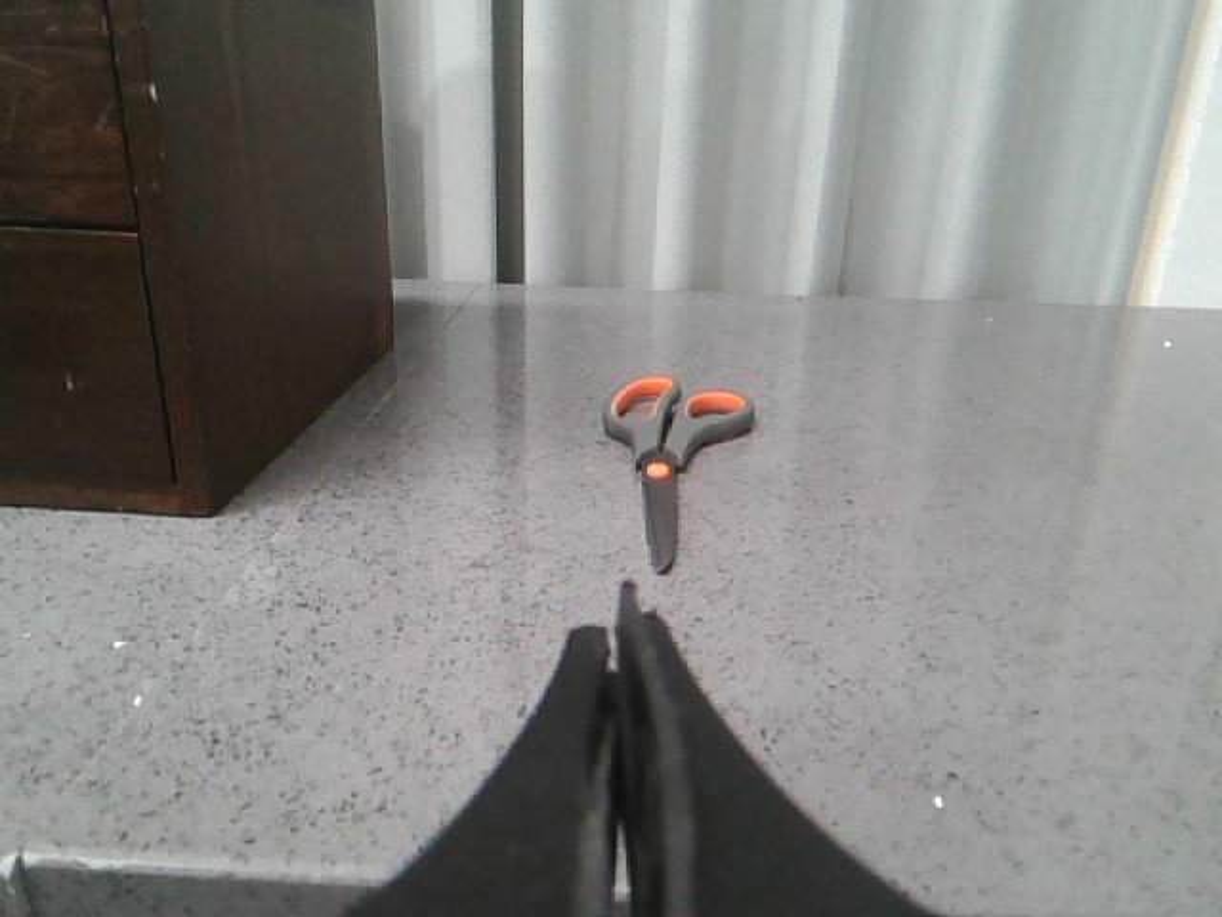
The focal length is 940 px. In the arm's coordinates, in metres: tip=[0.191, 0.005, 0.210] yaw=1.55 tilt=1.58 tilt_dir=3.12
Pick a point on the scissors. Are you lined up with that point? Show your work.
Scissors: pixel (663, 428)
Spot straight below the gripper: below the picture
Gap right in the picture ≈ 0.022 m
Gap up in the picture ≈ 0.351 m
Picture right, in the arm's axes = (cos(yaw), sin(yaw)) = (cos(1.55), sin(1.55)) = (0.021, 1.000)
Picture up, in the arm's axes = (-sin(yaw), cos(yaw)) = (-1.000, 0.021)
Move = gap right × picture right + gap up × picture up = 0.022 × (0.021, 1.000) + 0.351 × (-1.000, 0.021) = (-0.351, 0.029) m
New position = tip + move = (0.191, 0.005) + (-0.351, 0.029) = (-0.160, 0.034) m
Length of the move = √((-0.351)² + 0.029²) = 0.352 m
Lined up (within 0.02 m)? 0.352 ≥ 0.02, so no
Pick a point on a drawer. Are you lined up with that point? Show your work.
Drawer: pixel (83, 415)
Spot straight below the gripper: below the picture
Gap right in the picture ≈ -0.207 m
Gap up in the picture ≈ 0.245 m
Picture right, in the arm's axes = (cos(yaw), sin(yaw)) = (cos(1.55), sin(1.55)) = (0.021, 1.000)
Picture up, in the arm's axes = (-sin(yaw), cos(yaw)) = (-1.000, 0.021)
Move = gap right × picture right + gap up × picture up = -0.207 × (0.021, 1.000) + 0.245 × (-1.000, 0.021) = (-0.249, -0.202) m
New position = tip + move = (0.191, 0.005) + (-0.249, -0.202) = (-0.058, -0.197) m
Length of the move = √((-0.249)² + (-0.202)²) = 0.321 m
Lined up (within 0.02 m)? 0.321 ≥ 0.02, so no
